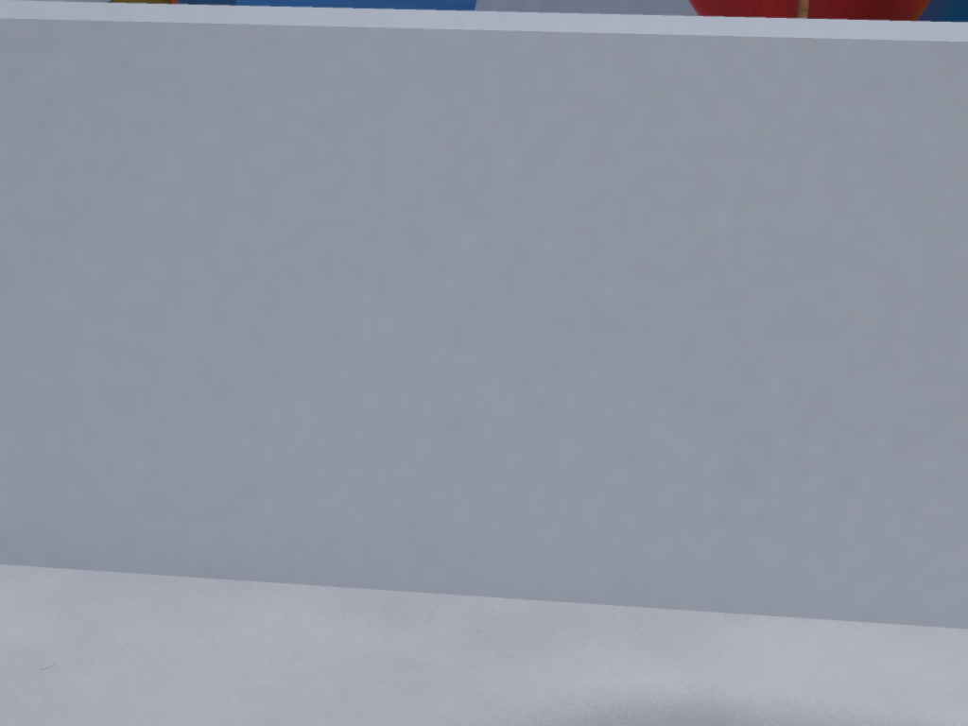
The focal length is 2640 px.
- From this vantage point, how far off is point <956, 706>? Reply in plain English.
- Estimated at 19.5 inches.
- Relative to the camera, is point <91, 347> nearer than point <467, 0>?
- Yes
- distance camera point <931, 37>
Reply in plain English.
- Approximately 19.1 inches.
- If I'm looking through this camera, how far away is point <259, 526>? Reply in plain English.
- Around 21.6 inches.
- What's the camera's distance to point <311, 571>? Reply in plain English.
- 21.6 inches from the camera.
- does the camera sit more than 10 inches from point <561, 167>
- Yes
